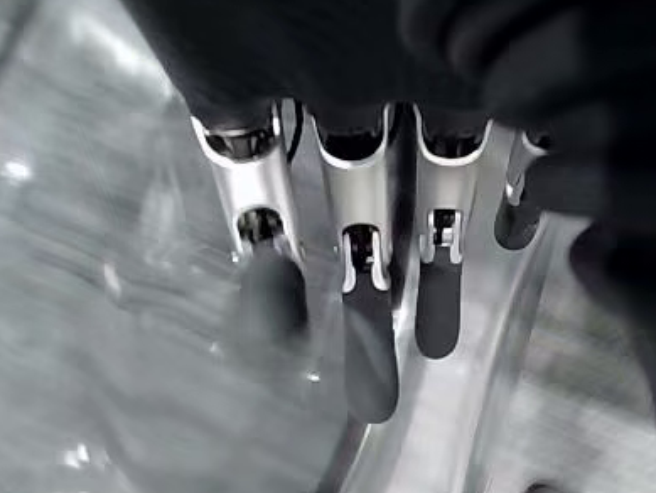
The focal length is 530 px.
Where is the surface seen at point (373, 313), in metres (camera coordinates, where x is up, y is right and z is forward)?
(-0.019, 0.013, 0.147)

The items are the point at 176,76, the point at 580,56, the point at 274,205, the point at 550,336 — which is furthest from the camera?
the point at 550,336

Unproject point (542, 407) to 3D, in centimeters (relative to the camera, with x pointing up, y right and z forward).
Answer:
(-17.9, 23.9, 54.7)

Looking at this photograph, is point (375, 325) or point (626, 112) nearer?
point (626, 112)

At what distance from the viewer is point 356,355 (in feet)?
0.47

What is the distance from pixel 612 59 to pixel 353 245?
0.10 m

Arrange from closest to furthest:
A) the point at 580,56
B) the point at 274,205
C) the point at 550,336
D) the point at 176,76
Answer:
the point at 580,56
the point at 176,76
the point at 274,205
the point at 550,336

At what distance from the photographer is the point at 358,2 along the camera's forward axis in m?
0.07

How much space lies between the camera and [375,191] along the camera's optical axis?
136 mm

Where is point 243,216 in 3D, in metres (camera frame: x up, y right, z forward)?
(0.006, -0.019, 0.129)

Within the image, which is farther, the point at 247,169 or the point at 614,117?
the point at 247,169

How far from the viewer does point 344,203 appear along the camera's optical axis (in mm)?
138

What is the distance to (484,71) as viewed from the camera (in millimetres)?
63

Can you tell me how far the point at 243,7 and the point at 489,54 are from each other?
32 mm

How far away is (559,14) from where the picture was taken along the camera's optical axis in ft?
0.17

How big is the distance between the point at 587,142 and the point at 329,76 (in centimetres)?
3.8

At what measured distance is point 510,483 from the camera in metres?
0.55

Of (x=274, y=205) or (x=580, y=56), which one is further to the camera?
(x=274, y=205)

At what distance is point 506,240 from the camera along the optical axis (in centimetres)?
14.6

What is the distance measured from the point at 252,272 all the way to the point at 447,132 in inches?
2.28

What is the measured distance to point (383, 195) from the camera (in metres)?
0.14
